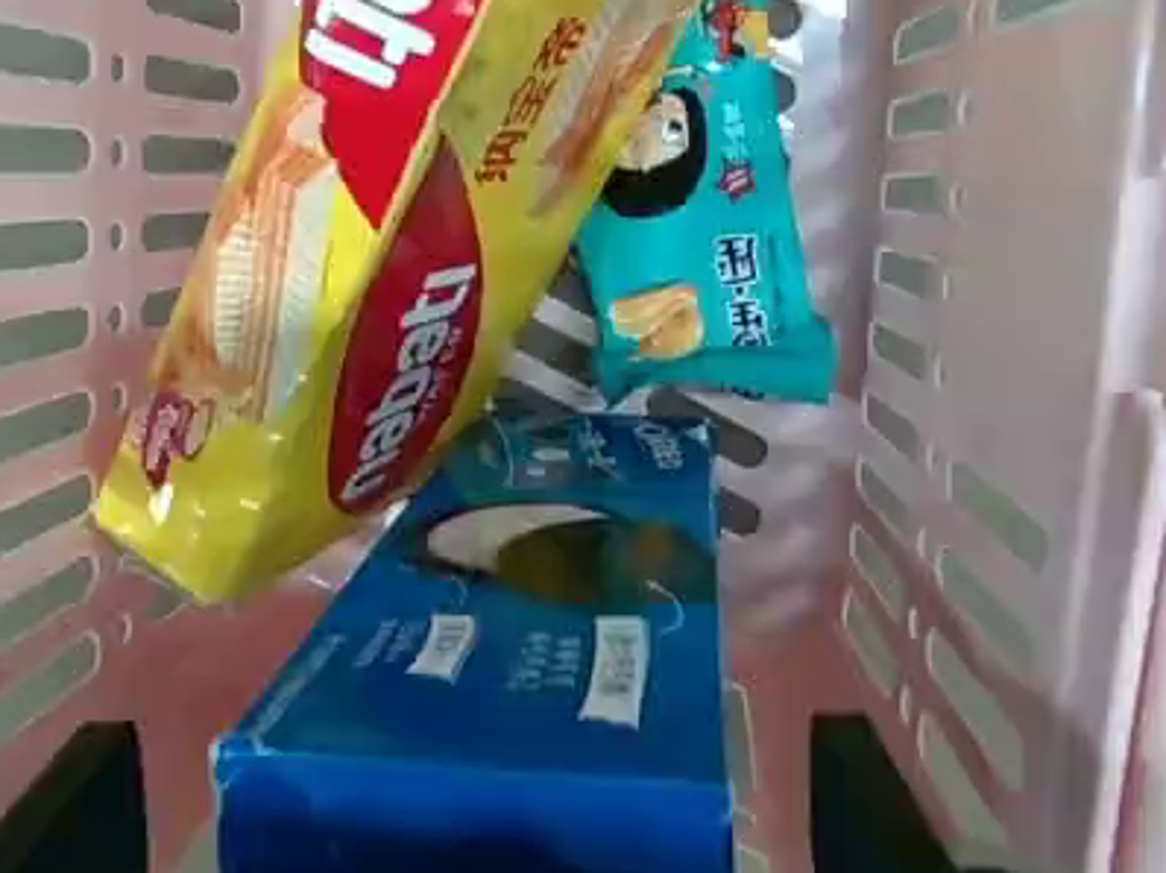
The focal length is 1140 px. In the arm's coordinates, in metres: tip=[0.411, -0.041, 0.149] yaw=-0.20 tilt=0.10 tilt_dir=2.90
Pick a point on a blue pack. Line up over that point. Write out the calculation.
Blue pack: at (487, 748)
Going straight down, the gripper lands at: (486, 724)
Gap right in the image ≈ 0.004 m
Gap up in the image ≈ 0.010 m (as if seen from straight overhead; perspective puts the point's pixel below the landing spot)
Image right, in the arm's axes = (cos(yaw), sin(yaw)) = (cos(-0.20), sin(-0.20)) = (0.980, -0.199)
Image up, in the arm's axes = (-sin(yaw), cos(yaw)) = (0.199, 0.980)
Move = gap right · image right + gap up · image up = 0.004 · (0.980, -0.199) + 0.010 · (0.199, 0.980) = (0.006, 0.009) m
New position = tip + move = (0.411, -0.041) + (0.006, 0.009) = (0.417, -0.032) m
Distance to move = √(0.006² + 0.009²) = 0.011 m
Lined up before the move (within 0.02 m)? 0.011 < 0.02, so yes
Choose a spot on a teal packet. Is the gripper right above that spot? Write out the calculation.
Teal packet: at (710, 221)
Going straight down, the gripper lands at: (486, 724)
Gap right in the image ≈ 0.034 m
Gap up in the image ≈ 0.067 m
Image right, in the arm's axes = (cos(yaw), sin(yaw)) = (cos(-0.20), sin(-0.20)) = (0.980, -0.199)
Image up, in the arm's axes = (-sin(yaw), cos(yaw)) = (0.199, 0.980)
Move = gap right · image right + gap up · image up = 0.034 · (0.980, -0.199) + 0.067 · (0.199, 0.980) = (0.047, 0.059) m
New position = tip + move = (0.411, -0.041) + (0.047, 0.059) = (0.458, 0.018) m
Distance to move = √(0.047² + 0.059²) = 0.075 m
Lined up (within 0.02 m)? 0.075 ≥ 0.02, so no
